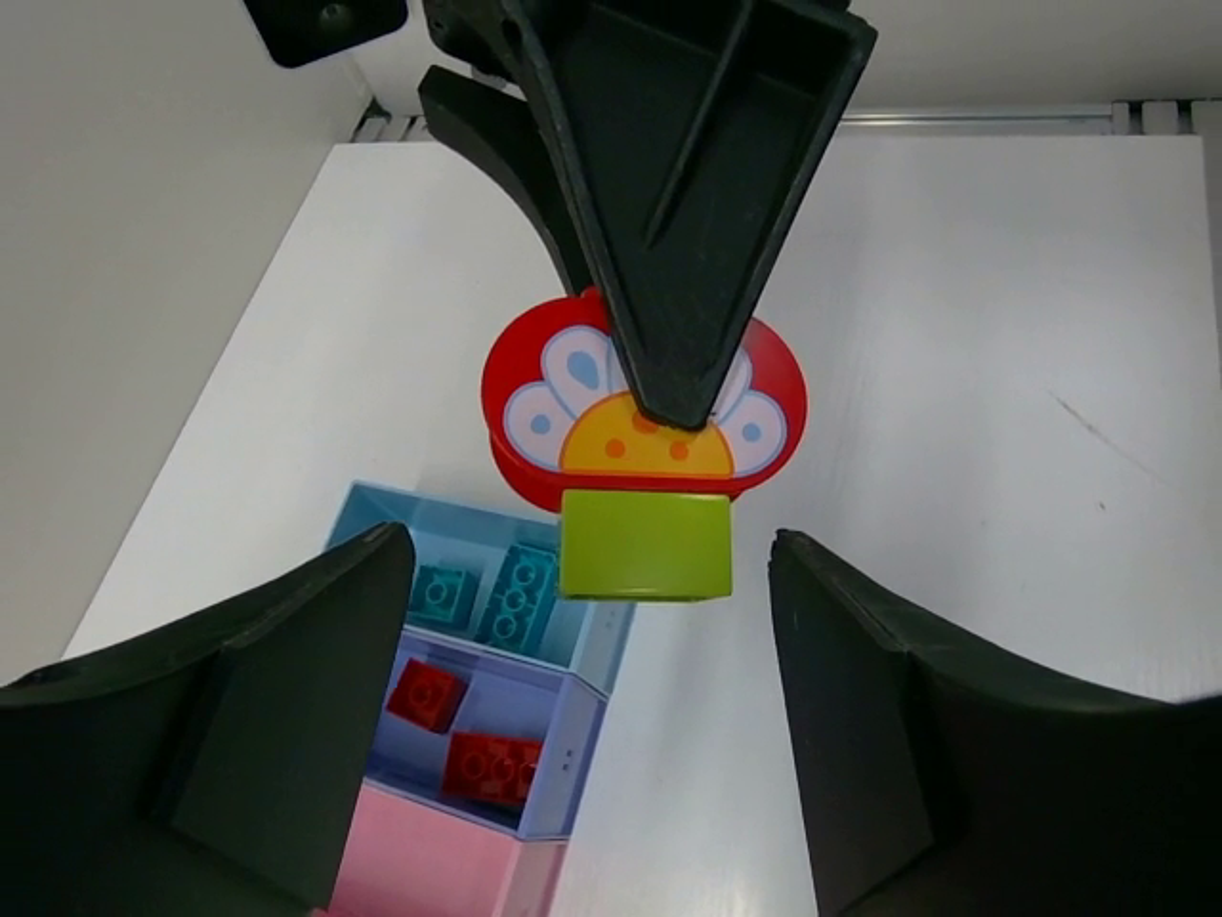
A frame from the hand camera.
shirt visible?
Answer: nope
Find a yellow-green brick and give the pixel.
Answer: (648,545)
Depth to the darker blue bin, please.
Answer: The darker blue bin appears at a camera distance of 37.1 cm.
